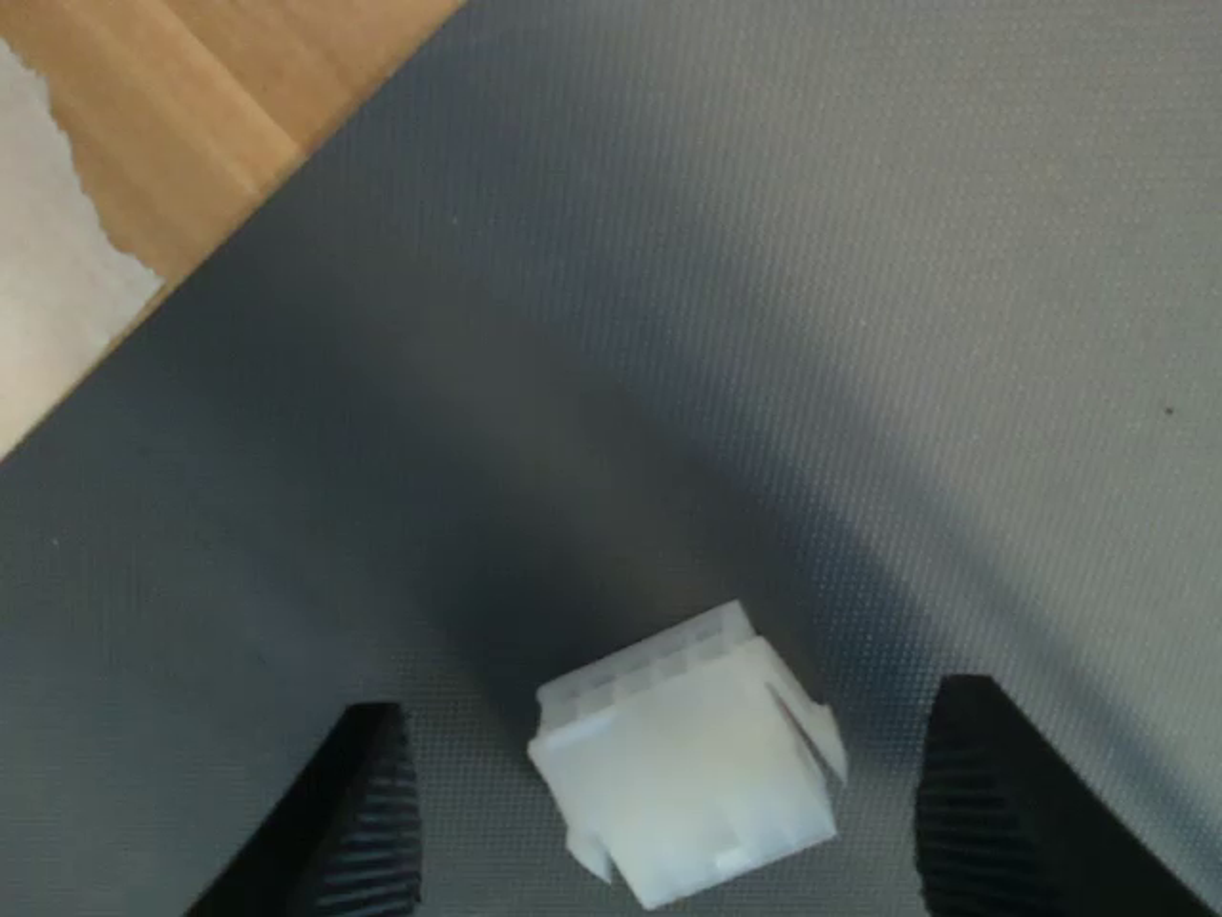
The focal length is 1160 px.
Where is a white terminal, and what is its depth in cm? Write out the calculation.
Location: (688, 772)
Edges: (562, 813), (819, 704)
Size in pixels = sqrt((819 - 562)**2 + (813 - 704)**2) = 279 px
True size ~ 2.9 cm
Distance = focal length * true size / size in pixels = 1160 * 2.9 / 279 = 12.1 cm
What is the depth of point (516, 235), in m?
0.112
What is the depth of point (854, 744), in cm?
12.9
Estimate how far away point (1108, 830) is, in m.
0.087
